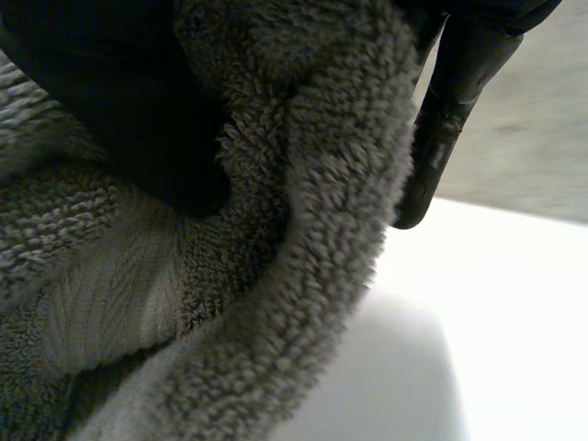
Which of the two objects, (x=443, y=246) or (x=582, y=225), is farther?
(x=582, y=225)

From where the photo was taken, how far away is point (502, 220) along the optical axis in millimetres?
438

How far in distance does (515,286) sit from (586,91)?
1.092 ft

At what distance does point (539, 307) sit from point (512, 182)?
306 millimetres

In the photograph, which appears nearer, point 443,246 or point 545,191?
point 443,246

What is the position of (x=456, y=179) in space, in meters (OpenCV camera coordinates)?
(0.233, -0.054, 0.509)

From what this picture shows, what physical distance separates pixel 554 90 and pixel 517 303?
0.349m

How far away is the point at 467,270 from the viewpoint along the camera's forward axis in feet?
0.915

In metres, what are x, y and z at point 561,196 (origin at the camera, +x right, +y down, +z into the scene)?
(0.361, -0.028, 0.477)

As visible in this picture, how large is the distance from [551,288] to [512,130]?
28.3 cm

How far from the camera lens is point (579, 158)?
1.508 ft

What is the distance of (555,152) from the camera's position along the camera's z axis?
0.465m

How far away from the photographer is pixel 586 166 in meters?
0.460

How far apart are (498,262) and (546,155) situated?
26.0 centimetres

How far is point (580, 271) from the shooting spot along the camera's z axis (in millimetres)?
307

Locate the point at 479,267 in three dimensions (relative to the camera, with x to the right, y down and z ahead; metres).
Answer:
(0.149, 0.040, 0.286)

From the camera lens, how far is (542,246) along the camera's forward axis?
36.0 centimetres

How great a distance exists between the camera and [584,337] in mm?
210

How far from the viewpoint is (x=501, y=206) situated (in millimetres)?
501

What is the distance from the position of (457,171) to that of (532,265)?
226mm
